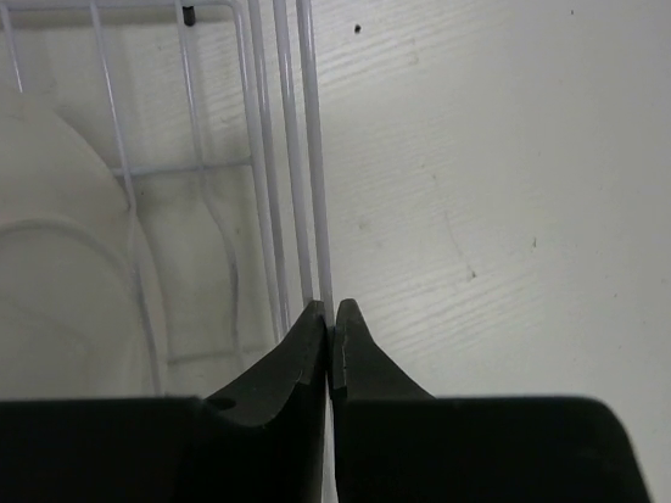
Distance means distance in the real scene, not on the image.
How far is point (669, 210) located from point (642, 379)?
0.106 metres

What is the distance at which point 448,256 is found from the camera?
0.810 ft

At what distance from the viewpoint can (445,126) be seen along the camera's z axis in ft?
0.750

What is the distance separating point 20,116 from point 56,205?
3.6 centimetres

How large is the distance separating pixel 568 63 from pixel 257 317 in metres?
0.197

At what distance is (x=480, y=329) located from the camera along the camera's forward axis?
26.1cm

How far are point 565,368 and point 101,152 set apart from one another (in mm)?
270

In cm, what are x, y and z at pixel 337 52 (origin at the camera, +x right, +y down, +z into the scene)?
(0.1, -8.8, 21.2)

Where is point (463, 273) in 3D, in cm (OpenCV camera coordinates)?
(6.7, 1.1, 25.1)

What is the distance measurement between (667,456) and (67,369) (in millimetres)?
361

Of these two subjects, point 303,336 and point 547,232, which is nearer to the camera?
point 303,336

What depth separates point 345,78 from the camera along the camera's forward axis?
21.6cm

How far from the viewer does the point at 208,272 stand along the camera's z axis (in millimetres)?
229

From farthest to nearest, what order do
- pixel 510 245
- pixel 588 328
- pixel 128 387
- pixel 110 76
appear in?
pixel 588 328
pixel 510 245
pixel 128 387
pixel 110 76

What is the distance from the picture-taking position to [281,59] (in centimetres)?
21.0

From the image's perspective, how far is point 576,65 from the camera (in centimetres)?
23.1

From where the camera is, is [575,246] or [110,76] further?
[575,246]

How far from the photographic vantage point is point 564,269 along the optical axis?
26.0cm

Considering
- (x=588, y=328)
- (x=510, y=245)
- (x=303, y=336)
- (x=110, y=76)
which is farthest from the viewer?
(x=588, y=328)

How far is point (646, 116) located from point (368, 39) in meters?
0.153

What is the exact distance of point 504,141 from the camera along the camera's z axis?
235 millimetres

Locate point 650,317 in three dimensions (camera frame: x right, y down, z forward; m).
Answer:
(0.188, 0.039, 0.278)

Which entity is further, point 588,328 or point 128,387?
point 588,328
